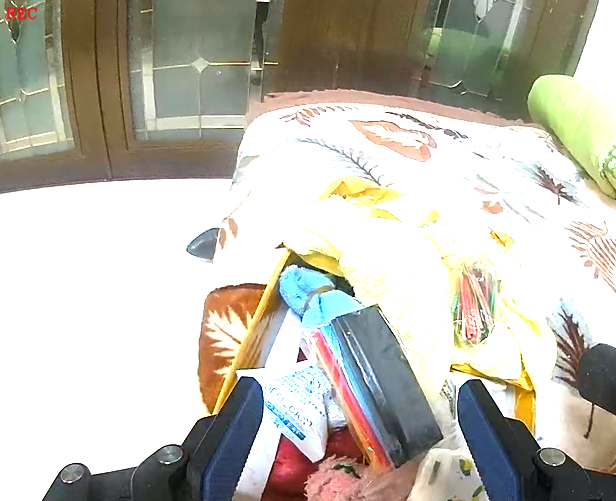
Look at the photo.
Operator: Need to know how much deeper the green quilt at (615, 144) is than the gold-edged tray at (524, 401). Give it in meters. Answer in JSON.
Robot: {"estimate_m": 0.237}
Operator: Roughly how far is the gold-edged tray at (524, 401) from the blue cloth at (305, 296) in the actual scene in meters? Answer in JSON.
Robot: {"estimate_m": 0.165}
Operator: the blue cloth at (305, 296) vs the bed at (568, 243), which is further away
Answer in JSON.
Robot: {"estimate": "bed"}
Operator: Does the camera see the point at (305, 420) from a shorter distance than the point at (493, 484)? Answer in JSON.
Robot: {"estimate": false}
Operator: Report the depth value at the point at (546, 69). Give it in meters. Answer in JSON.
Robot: {"estimate_m": 0.943}
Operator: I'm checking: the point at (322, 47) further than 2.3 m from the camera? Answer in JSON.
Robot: {"estimate": false}
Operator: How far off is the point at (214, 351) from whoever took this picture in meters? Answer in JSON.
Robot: {"estimate_m": 0.265}
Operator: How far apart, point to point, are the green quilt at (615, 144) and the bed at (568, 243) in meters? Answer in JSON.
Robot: {"estimate_m": 0.251}
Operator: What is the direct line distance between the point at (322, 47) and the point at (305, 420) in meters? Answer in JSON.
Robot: {"estimate_m": 1.084}
